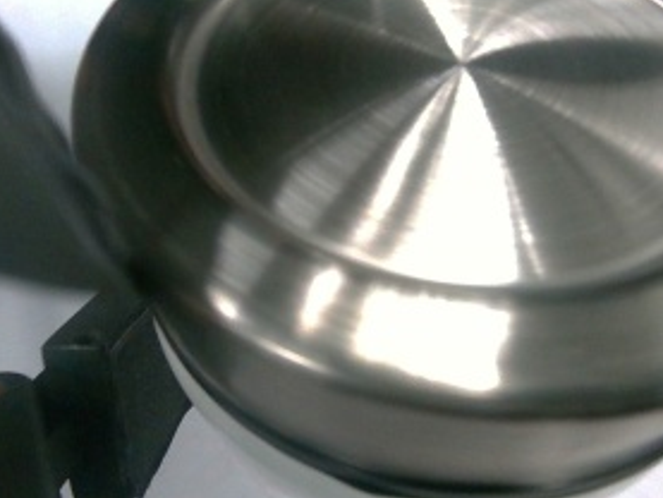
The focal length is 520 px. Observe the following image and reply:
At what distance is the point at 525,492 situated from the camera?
1.96 inches

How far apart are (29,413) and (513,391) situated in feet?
0.139

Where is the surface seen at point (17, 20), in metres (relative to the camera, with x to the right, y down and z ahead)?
(-0.187, -0.137, 0.319)

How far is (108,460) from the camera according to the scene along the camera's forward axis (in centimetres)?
5.7

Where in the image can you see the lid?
(470, 130)

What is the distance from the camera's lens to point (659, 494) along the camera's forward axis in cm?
14.8

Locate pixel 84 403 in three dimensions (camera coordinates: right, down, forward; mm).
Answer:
(-25, 16, 55)

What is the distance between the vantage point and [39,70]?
11.42 inches

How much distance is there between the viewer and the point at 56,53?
0.974 feet

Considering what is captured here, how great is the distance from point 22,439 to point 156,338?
1.7cm

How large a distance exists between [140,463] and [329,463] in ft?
0.073

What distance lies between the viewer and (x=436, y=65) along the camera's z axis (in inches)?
2.51

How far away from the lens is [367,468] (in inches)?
1.97

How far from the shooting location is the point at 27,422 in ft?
0.155
